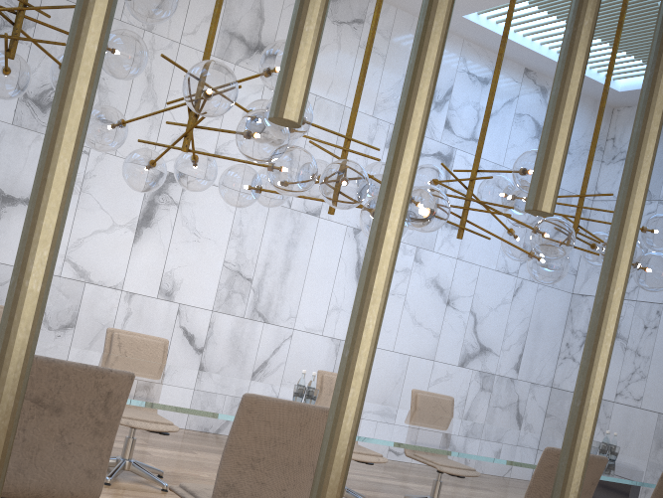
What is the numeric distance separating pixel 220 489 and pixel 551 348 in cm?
851

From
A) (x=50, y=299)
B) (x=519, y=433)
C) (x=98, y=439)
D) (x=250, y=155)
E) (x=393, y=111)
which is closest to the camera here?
(x=98, y=439)

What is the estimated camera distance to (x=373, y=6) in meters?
9.90

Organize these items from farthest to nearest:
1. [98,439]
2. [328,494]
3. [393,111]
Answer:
[393,111] > [98,439] > [328,494]

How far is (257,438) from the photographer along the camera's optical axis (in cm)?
382

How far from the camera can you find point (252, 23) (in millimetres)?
9123

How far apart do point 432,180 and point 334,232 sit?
3.50m

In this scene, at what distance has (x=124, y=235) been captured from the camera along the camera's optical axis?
8.47 meters

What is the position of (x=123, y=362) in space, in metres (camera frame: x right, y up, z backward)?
(-1.33, -0.73, -5.55)

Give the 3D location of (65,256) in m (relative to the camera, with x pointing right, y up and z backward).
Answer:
(-2.52, -0.07, -8.18)

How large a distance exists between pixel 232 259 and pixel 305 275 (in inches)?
35.9

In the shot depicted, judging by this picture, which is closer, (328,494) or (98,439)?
(328,494)

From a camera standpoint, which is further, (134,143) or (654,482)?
(134,143)

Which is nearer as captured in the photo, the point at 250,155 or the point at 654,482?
the point at 250,155

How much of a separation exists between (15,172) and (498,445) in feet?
16.1

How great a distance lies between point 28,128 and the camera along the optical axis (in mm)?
7951

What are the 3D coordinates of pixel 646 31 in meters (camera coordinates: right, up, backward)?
(3.26, 2.25, -9.57)

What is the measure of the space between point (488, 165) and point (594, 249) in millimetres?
3883

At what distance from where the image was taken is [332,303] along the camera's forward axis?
9.79m

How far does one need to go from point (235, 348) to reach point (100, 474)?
18.7 feet

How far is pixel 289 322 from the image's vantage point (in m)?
9.51

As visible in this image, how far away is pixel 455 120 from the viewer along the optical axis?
1059cm

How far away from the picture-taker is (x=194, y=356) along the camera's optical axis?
8.93m
